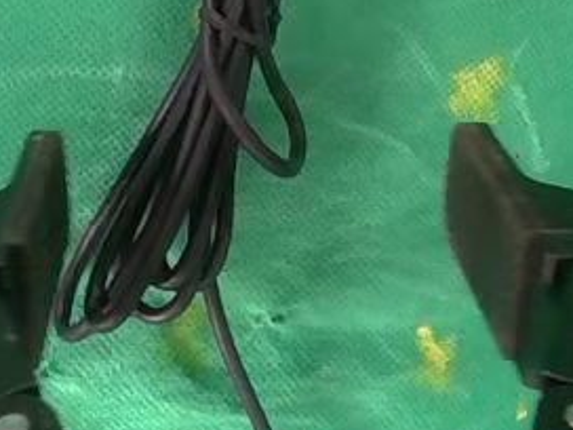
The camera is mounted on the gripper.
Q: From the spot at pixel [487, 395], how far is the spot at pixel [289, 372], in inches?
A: Just about 1.8 inches.
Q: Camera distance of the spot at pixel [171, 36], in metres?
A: Roughly 0.165 metres.
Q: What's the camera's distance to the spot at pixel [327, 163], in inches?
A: Depth: 7.1 inches.
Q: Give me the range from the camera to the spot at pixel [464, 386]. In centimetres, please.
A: 20.0 centimetres from the camera.
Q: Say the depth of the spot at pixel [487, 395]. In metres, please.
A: 0.202 metres, roughly.
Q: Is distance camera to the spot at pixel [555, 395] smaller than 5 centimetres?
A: nope
